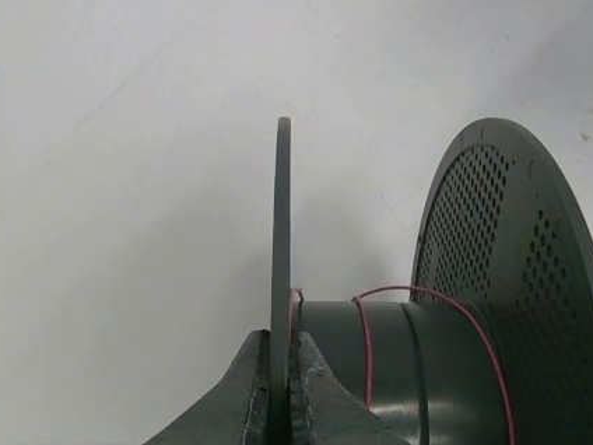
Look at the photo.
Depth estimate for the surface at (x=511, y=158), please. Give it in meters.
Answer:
0.166
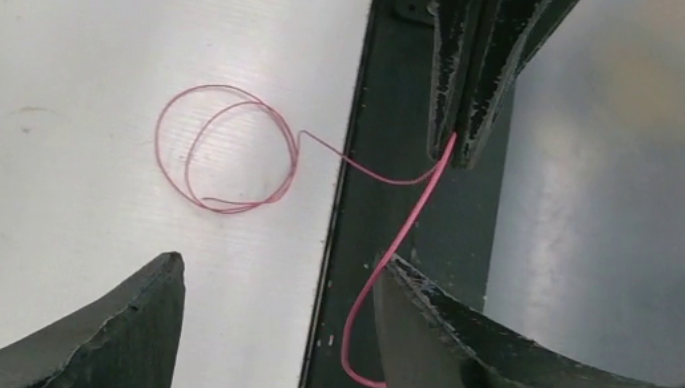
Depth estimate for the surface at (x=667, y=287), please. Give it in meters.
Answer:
0.523
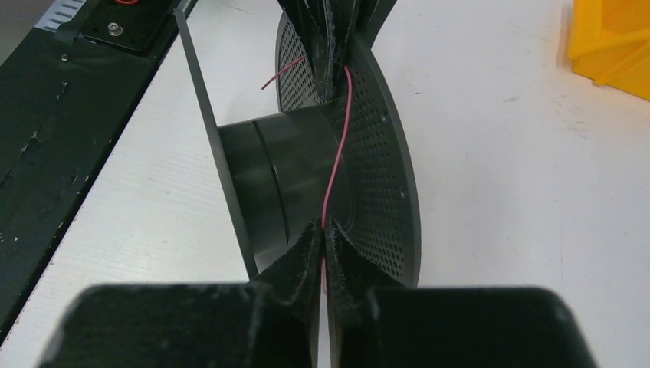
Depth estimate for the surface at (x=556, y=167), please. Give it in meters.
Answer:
0.364
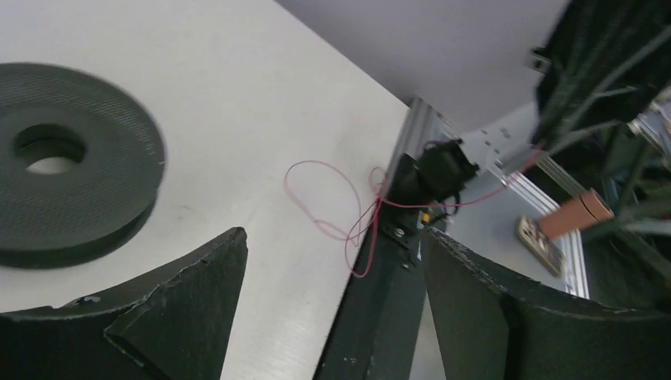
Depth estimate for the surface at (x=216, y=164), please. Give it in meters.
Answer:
0.492
